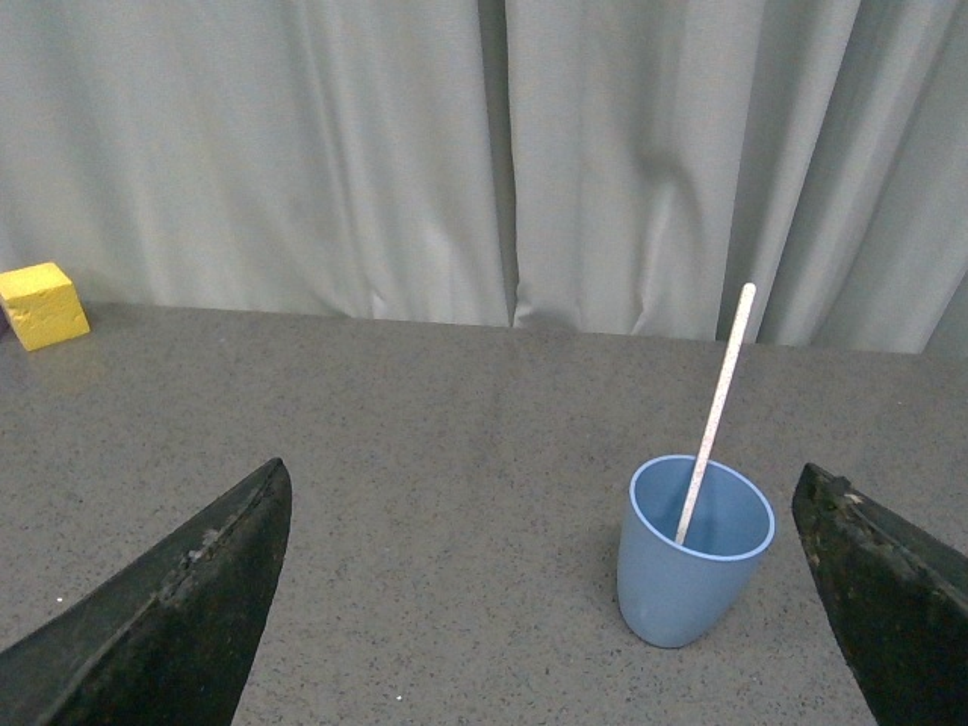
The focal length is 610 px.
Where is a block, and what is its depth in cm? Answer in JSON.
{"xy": [41, 303], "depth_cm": 59.6}
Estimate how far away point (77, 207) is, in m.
0.623
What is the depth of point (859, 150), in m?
0.583
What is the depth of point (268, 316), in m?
0.700
